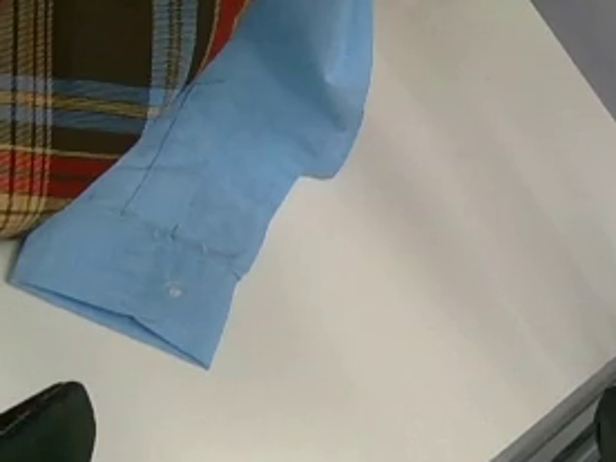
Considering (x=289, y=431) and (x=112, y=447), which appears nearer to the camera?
(x=112, y=447)

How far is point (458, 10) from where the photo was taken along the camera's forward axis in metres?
0.762

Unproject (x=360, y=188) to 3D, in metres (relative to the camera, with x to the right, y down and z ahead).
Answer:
(0.035, -0.027, 0.575)

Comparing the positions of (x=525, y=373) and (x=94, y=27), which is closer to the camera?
(x=94, y=27)

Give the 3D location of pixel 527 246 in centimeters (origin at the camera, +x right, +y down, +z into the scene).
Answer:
(16.5, 1.2, 64.4)

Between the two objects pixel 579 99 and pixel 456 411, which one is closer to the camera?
pixel 456 411

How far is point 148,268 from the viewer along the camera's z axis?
0.452m

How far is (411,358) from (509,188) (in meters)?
0.205

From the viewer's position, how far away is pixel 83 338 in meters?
0.418

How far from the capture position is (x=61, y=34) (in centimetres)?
38.4

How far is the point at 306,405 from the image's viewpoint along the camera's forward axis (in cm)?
46.5

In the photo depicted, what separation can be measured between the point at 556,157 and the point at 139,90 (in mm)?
437

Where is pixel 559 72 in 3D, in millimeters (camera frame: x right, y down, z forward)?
(234, -147, 807)

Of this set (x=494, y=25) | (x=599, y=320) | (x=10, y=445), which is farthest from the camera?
(x=494, y=25)

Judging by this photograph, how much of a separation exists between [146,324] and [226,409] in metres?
0.059

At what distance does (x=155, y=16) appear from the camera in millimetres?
398

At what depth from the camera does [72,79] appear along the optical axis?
385mm

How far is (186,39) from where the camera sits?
40.5 centimetres

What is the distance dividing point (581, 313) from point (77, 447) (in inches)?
21.83

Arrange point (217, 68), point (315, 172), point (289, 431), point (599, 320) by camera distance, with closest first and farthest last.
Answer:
point (289, 431) < point (217, 68) < point (315, 172) < point (599, 320)

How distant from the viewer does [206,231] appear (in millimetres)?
485

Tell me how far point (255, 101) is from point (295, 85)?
29 mm

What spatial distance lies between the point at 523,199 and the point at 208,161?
0.278m
